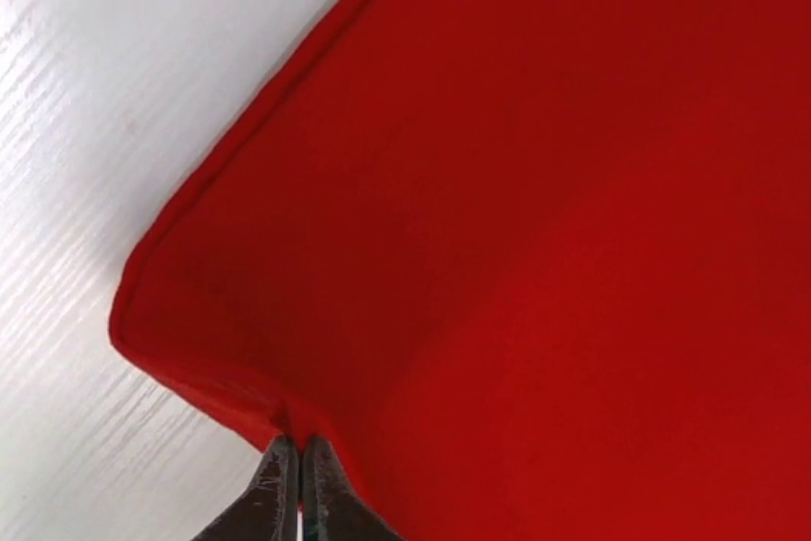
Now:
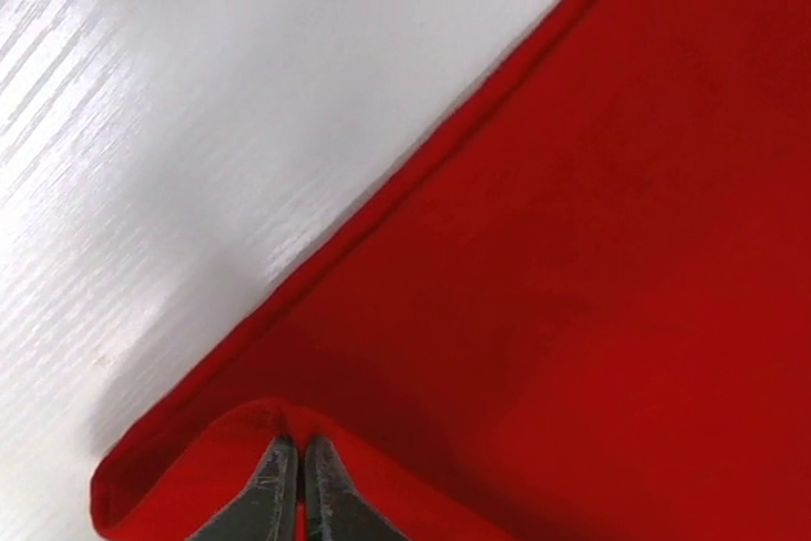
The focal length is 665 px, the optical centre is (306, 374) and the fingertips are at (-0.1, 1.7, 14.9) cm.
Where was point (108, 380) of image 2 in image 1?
[136, 150]
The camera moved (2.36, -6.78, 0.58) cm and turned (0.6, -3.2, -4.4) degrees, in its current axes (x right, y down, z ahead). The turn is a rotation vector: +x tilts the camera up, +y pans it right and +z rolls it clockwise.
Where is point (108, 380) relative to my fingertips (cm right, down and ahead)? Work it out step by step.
Same point in image 1: (136, 150)
Lens distortion: small
With the camera's turn undone = (136, 150) rotated by (-0.6, 3.2, 4.4) degrees = (193, 150)
Parallax in y = 150 - 380 = -230 px
Pixels from centre = 150 - 374 = -224 px
Depth = (focal length * move down - pixels from centre * move ahead) / parallax = (665 * (-6.78) - (-224) * 0.58) / (-230) = (-4508.7 - (-129.92)) / (-230) = -4378.78 / (-230) = 19.0 cm
Right of the camera = (x - centre x) * depth / focal length = (108 - 306) * 19.0 / 665 = -5.7 cm
Down from the camera = (y - centre y) * depth / focal length = (380 - 374) * 19.0 / 665 = 0.2 cm
Offset = (right, down, depth) - fingertips = (-5.7, 0.2, 19.0) - (-0.1, 1.7, 14.9) = (-5.6, -1.5, 4.1) cm
If I closed now, would that point be between the fingertips? no
